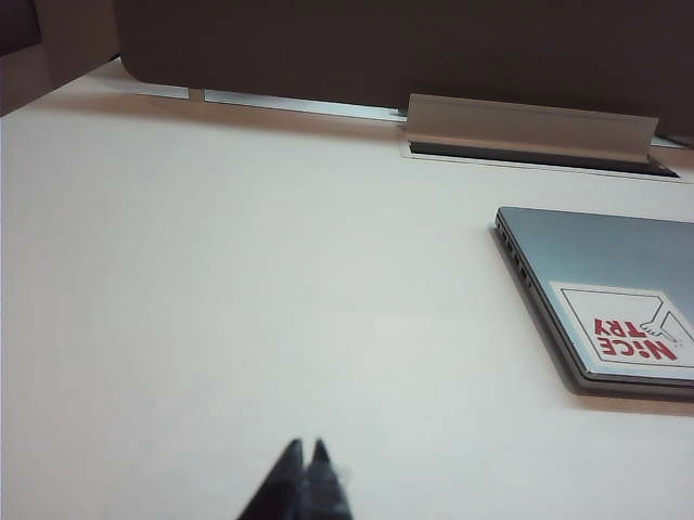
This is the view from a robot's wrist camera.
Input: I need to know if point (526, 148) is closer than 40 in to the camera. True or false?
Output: True
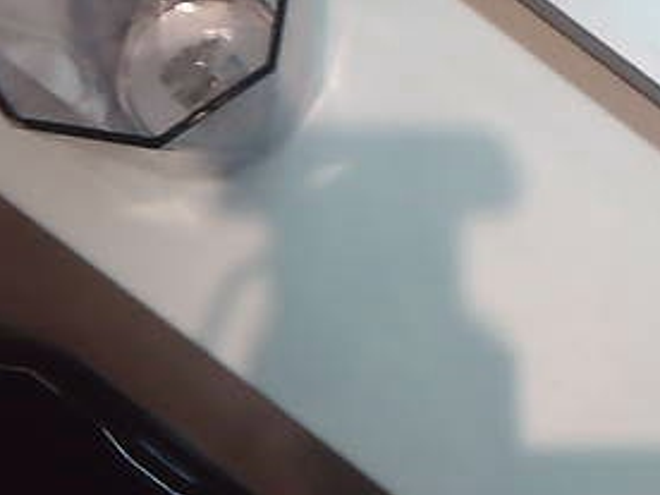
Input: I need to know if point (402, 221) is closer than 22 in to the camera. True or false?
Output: True
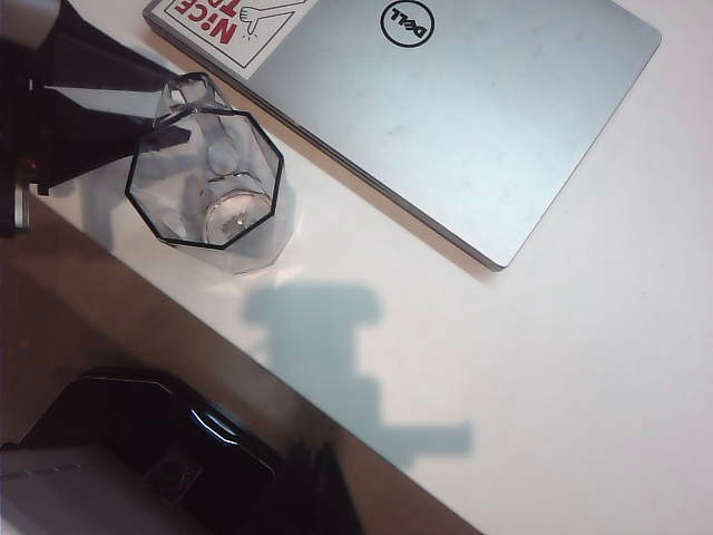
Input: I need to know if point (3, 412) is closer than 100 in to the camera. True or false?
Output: True
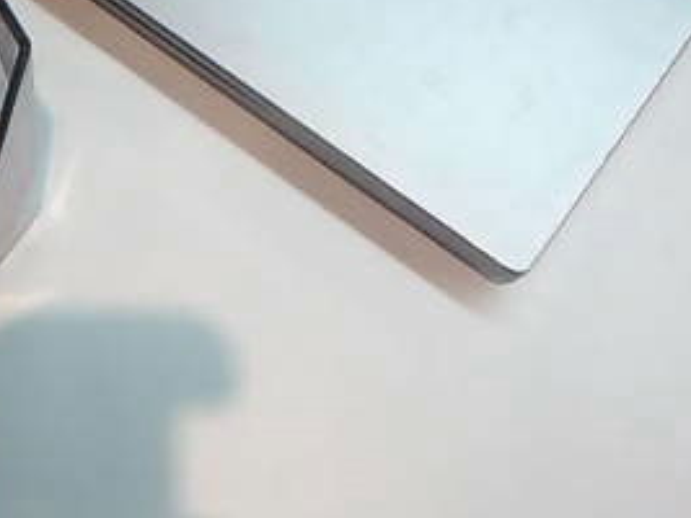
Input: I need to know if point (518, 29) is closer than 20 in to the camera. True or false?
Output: True
